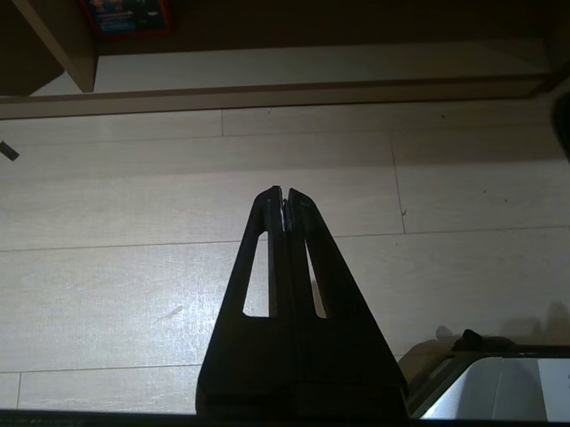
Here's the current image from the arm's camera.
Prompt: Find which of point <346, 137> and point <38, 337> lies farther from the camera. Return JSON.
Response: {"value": "point <346, 137>"}

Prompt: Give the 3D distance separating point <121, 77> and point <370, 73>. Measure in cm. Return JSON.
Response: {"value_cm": 42.1}

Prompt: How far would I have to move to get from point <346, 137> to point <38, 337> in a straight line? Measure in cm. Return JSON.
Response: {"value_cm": 62.5}

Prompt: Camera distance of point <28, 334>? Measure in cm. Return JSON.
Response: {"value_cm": 58.5}

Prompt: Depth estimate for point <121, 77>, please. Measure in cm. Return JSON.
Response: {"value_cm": 63.3}

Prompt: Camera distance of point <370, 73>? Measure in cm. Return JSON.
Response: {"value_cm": 66.7}

